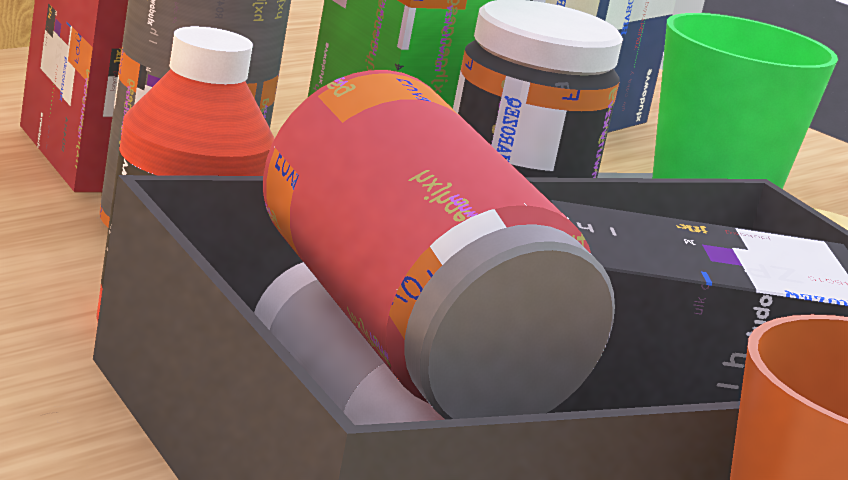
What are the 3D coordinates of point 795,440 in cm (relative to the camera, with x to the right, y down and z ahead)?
(10.5, 5.6, 55.7)

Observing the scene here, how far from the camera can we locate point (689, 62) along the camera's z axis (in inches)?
38.90

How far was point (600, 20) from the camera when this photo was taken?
34.44 inches

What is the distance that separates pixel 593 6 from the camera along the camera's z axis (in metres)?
1.096

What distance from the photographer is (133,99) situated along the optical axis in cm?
83.4

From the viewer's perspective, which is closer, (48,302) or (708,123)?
(48,302)

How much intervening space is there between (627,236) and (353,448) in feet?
0.698

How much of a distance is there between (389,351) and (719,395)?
16.5 centimetres

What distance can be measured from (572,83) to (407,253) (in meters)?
0.245

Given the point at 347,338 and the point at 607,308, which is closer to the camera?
the point at 607,308

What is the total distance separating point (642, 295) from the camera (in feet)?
2.344

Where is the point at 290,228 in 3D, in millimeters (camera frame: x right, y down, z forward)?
(-46, -4, 679)

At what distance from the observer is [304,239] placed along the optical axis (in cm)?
66.8

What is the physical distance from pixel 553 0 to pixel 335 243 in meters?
0.496

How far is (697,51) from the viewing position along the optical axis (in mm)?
982

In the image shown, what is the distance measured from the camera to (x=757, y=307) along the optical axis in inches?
28.33

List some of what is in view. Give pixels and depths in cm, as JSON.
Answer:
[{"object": "cup", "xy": [736, 98], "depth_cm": 98.0}]

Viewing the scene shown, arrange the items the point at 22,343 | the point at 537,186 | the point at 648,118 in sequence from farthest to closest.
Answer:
the point at 648,118, the point at 537,186, the point at 22,343
